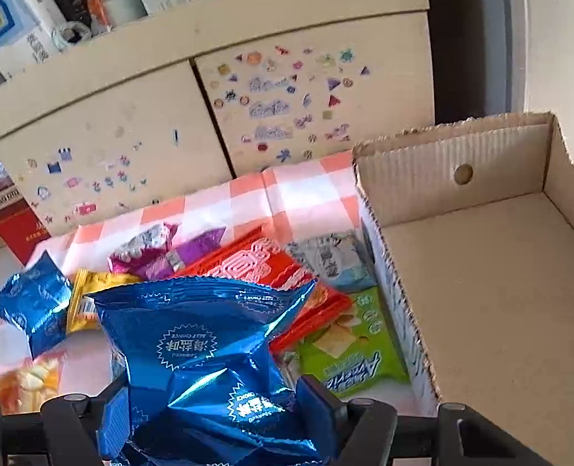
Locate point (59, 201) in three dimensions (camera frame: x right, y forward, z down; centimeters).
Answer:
(-28.2, 46.3, -4.6)

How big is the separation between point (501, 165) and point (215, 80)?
0.289 metres

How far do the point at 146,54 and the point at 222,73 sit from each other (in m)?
0.082

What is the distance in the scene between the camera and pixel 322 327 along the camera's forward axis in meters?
0.277

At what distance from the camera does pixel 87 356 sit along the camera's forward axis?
31.1 cm

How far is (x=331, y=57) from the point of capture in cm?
41.6

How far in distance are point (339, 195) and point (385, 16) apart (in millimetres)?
203

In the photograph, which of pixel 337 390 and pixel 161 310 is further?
pixel 337 390

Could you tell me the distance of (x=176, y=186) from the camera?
48.4 cm

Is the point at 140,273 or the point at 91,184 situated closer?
the point at 140,273

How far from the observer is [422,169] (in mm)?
306

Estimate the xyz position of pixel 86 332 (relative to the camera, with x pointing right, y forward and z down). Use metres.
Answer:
(-0.179, 0.332, 0.087)

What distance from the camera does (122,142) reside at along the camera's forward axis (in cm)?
43.4

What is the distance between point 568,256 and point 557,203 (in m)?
0.059

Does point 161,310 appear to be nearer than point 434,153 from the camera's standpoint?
Yes

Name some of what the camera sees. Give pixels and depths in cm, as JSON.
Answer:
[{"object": "crumpled blue foil bag", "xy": [203, 366], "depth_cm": 12.1}, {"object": "open cardboard box", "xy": [508, 294], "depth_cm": 27.0}]

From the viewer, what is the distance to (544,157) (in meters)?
0.311

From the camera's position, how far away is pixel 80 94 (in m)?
0.386
